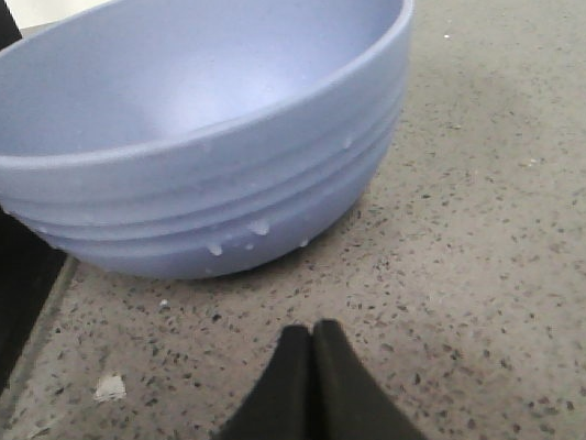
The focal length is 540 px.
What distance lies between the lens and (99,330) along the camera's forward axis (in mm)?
185

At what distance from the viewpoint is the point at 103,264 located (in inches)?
6.25

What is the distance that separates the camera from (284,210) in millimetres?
143

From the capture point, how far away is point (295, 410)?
80mm

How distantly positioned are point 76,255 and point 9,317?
0.055m

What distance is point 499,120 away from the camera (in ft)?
0.779

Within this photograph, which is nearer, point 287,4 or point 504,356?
point 504,356

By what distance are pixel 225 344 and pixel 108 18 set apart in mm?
149

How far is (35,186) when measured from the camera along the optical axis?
12.9 cm

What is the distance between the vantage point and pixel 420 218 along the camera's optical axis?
0.646 ft

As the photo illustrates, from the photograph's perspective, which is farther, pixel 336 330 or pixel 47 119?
pixel 47 119

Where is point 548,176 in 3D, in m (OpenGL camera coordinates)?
(0.096, 0.016, -0.200)

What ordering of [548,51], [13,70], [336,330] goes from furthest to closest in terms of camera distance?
[548,51] > [13,70] > [336,330]

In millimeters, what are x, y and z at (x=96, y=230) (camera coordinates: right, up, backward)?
(-50, -3, -139)

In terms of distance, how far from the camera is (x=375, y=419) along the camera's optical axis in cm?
7.7

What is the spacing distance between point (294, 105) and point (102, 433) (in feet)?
0.344

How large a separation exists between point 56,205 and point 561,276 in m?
0.143
